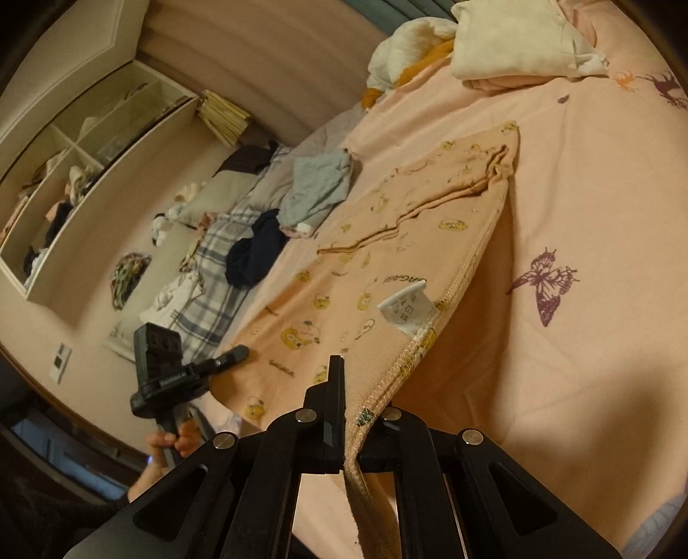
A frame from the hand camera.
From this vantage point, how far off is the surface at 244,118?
1.304 meters.
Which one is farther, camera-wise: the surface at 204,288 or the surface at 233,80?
The surface at 233,80.
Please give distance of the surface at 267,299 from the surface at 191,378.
0.439 meters.
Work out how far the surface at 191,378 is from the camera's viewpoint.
0.248 meters.
